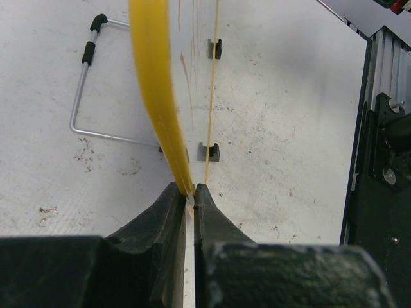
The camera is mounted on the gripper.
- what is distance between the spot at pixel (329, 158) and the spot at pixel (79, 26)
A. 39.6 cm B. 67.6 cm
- A. 39.6 cm
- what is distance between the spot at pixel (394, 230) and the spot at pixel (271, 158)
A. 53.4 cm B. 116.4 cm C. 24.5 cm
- C. 24.5 cm
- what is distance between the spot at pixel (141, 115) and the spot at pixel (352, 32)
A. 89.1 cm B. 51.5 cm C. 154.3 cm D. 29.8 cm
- B. 51.5 cm
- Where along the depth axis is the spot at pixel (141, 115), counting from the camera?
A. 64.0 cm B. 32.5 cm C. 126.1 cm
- B. 32.5 cm
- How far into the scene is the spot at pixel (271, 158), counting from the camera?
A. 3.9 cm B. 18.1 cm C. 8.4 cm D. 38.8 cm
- D. 38.8 cm
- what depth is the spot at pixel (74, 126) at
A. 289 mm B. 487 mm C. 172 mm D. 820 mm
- A. 289 mm
